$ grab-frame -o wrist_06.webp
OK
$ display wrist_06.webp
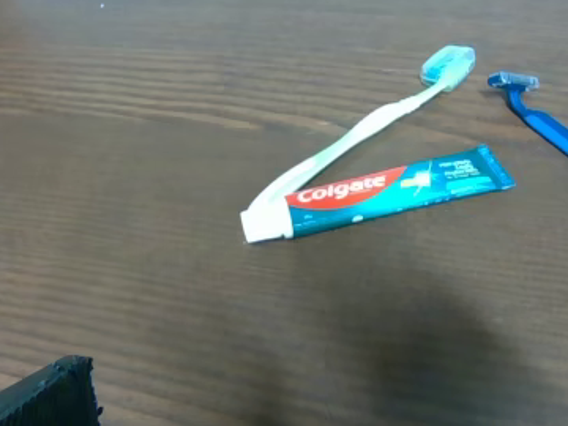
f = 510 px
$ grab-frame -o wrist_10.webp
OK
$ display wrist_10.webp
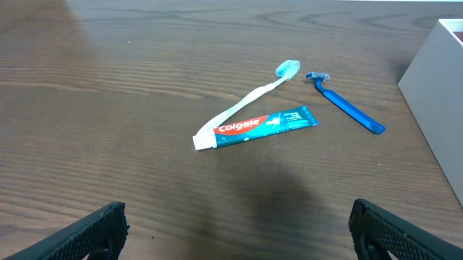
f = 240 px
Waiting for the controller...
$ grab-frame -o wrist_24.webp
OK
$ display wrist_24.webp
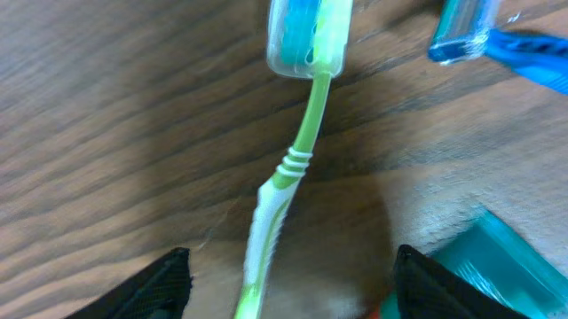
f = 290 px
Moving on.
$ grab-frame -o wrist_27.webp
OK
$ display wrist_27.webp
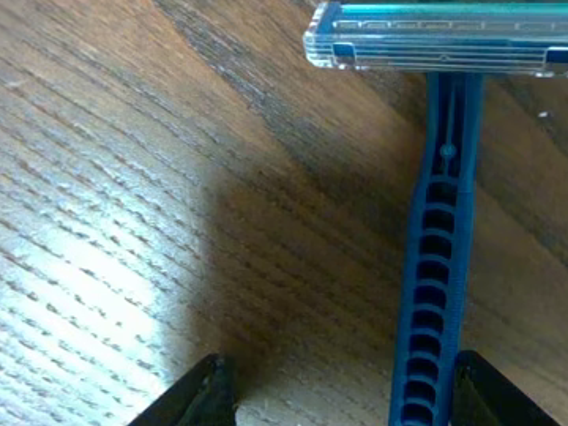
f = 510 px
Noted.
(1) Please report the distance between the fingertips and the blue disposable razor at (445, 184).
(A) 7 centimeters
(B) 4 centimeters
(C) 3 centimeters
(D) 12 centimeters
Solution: B
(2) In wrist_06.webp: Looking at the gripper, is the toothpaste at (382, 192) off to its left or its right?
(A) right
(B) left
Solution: A
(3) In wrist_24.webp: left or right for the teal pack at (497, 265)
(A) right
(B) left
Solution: A
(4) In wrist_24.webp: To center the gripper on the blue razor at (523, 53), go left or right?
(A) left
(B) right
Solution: B
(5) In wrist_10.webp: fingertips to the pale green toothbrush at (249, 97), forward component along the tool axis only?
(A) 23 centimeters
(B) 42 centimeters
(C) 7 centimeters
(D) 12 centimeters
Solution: A
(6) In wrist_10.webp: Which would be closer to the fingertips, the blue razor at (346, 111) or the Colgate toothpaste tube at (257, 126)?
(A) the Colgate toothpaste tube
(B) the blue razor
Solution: A
